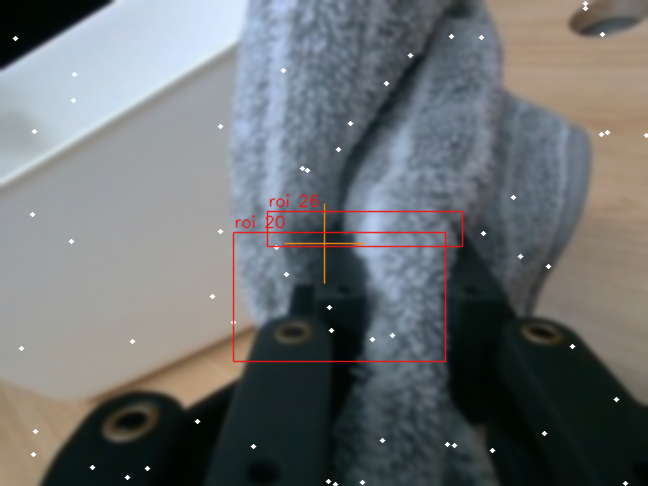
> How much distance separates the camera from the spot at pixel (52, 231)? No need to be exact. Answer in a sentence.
From the lens, the spot at pixel (52, 231) is about 8in away.
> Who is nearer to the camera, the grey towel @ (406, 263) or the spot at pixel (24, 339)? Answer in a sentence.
Between the spot at pixel (24, 339) and the grey towel @ (406, 263), the nearer to the camera turns out to be the grey towel @ (406, 263).
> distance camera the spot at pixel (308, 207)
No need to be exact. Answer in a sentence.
The spot at pixel (308, 207) sits 4in from the camera.
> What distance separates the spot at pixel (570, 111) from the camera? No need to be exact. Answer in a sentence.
From the lens, the spot at pixel (570, 111) is about 11in away.
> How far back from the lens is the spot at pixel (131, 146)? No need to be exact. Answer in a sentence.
The camera is separated from the spot at pixel (131, 146) by 7in.
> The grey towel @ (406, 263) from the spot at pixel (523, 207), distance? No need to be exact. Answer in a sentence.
The actual distance between the grey towel @ (406, 263) and the spot at pixel (523, 207) is close to 2in.
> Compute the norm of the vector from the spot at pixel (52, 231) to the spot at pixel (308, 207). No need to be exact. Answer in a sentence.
The distance of the spot at pixel (52, 231) from the spot at pixel (308, 207) is about 6in.
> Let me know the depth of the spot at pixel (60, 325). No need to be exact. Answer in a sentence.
The camera is separated from the spot at pixel (60, 325) by 9in.
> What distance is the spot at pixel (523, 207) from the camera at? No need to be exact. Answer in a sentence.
The distance between the lens and the spot at pixel (523, 207) is 5in.
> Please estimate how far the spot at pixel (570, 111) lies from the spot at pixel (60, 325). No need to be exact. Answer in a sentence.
distance from the spot at pixel (570, 111) to the spot at pixel (60, 325) is roughly 12in
